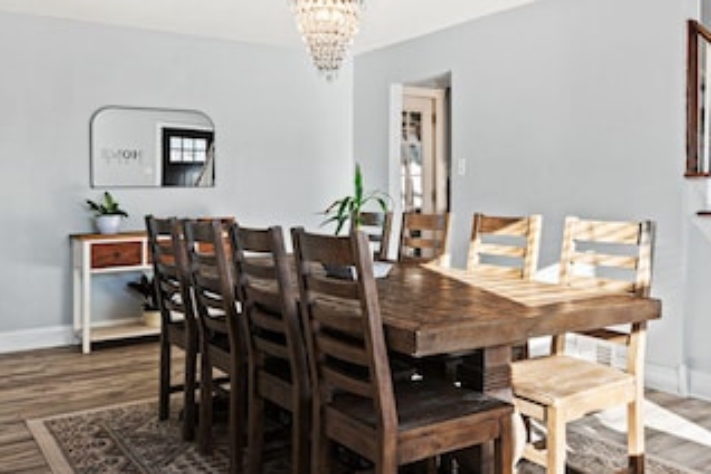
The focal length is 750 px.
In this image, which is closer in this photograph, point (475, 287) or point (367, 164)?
point (475, 287)

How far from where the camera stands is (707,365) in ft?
12.5

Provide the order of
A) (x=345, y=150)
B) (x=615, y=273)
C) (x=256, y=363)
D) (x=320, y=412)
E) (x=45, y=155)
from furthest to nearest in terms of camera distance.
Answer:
(x=345, y=150) → (x=45, y=155) → (x=615, y=273) → (x=256, y=363) → (x=320, y=412)

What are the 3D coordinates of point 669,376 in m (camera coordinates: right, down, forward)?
(1.74, 0.77, 3.96)

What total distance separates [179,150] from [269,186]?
2.61 ft

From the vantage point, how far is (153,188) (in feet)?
19.7

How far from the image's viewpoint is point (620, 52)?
13.9ft

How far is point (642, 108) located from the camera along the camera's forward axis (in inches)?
161

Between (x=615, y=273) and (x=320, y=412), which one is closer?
(x=320, y=412)

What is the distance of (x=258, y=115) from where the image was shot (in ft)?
21.1

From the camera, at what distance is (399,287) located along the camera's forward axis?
286cm

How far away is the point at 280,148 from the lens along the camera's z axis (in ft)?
21.4

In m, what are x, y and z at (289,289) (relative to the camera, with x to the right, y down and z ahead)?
(-0.19, 0.16, 2.37)

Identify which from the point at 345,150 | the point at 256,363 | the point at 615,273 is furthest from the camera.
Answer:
the point at 345,150

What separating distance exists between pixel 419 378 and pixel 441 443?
0.70 meters

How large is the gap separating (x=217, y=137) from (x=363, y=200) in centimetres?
126

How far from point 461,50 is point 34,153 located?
3.11 meters

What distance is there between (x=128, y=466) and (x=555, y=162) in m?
3.03

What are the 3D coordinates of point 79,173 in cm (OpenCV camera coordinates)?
(-196, -47, 577)

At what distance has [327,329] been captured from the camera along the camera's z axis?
2.22 m

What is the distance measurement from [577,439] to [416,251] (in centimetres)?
142

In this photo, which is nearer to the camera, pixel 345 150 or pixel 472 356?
pixel 472 356

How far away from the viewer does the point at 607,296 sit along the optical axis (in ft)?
7.98
